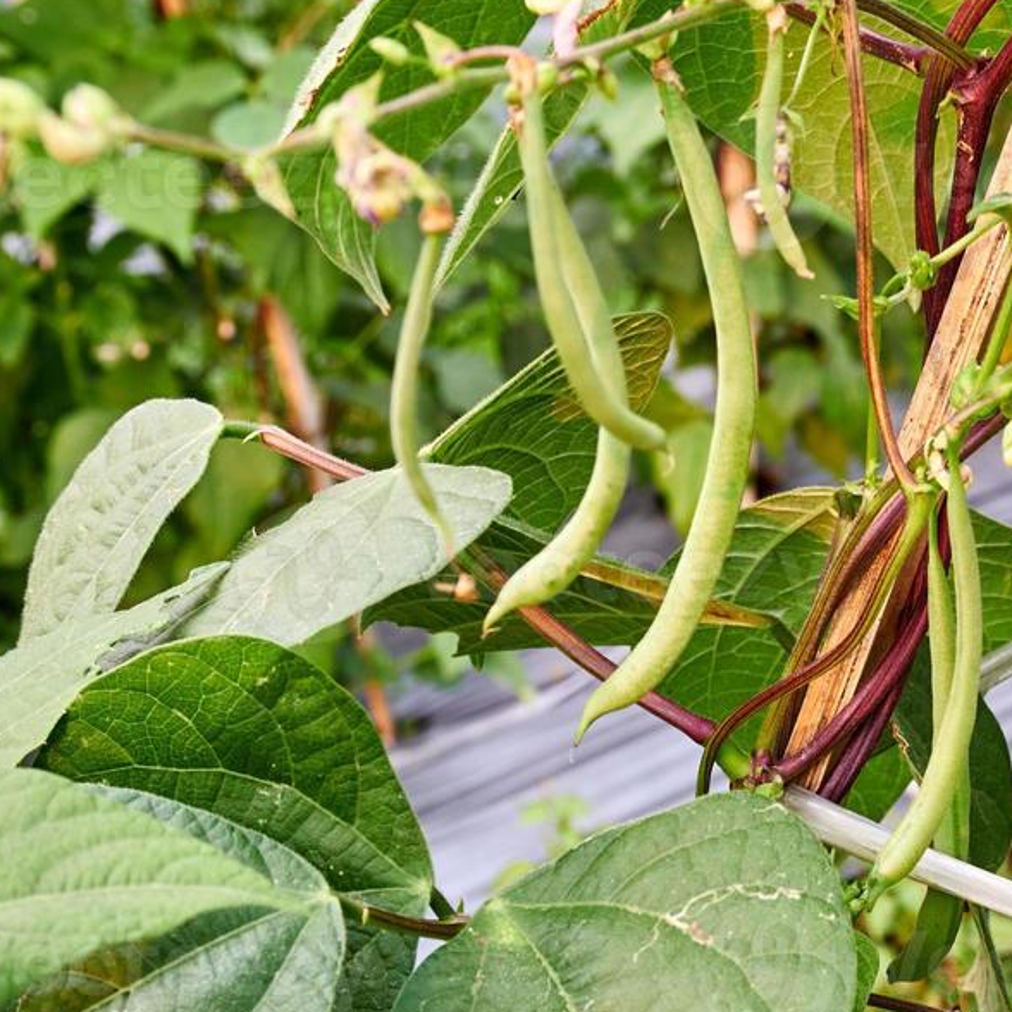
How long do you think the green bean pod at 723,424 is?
0.118 meters

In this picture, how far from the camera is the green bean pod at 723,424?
0.531 meters

